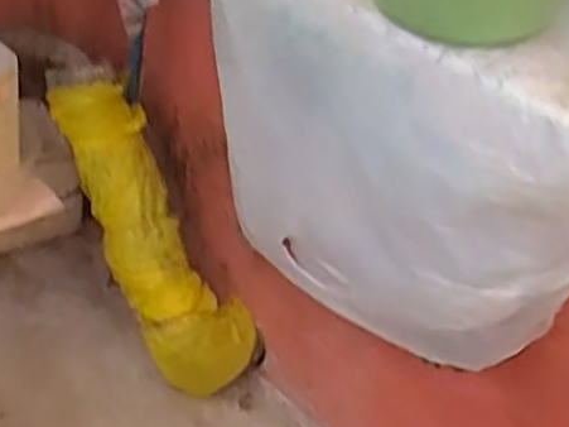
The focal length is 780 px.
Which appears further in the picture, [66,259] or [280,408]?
[66,259]

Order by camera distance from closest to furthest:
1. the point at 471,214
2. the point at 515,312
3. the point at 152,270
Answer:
the point at 471,214 → the point at 515,312 → the point at 152,270

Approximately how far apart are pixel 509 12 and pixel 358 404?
1.737ft

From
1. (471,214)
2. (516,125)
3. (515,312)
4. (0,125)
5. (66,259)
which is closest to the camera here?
(516,125)

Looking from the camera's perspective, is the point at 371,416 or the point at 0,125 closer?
the point at 0,125

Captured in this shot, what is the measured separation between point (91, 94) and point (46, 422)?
1.253 ft

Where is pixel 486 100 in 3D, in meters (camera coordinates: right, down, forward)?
(0.128, -0.072, 0.513)

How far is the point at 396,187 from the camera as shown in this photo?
60.6cm

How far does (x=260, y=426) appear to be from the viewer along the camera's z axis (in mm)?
965

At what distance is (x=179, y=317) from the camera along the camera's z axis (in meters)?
0.913

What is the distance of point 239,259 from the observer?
999 millimetres

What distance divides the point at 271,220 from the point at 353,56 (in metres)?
0.201

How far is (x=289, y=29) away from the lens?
2.043ft

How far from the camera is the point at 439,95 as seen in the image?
532 millimetres

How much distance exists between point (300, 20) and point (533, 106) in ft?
0.655

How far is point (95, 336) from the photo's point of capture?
3.312 ft

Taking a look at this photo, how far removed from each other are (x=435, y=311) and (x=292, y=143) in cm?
18.5

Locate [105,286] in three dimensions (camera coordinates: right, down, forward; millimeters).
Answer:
(-247, 100, 1065)

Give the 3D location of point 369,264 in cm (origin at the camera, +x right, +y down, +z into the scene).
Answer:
(7.0, 4.3, 66.9)

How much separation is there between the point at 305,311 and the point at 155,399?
0.215 m

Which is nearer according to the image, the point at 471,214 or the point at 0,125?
the point at 471,214

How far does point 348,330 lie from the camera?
91.6 centimetres

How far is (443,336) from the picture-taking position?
0.672 m
